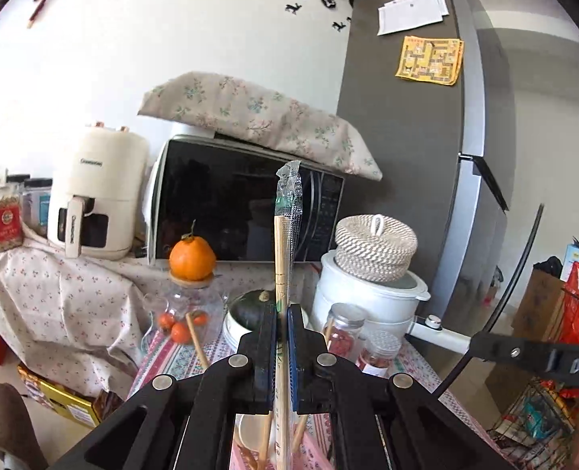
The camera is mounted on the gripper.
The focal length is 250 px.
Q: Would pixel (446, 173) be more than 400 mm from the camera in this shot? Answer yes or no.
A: Yes
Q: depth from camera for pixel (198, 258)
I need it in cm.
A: 38.9
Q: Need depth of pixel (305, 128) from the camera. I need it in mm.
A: 535
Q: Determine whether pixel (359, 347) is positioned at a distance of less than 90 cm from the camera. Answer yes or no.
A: Yes
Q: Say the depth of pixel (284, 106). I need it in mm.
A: 491
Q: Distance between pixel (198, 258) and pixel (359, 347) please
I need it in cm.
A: 30.6
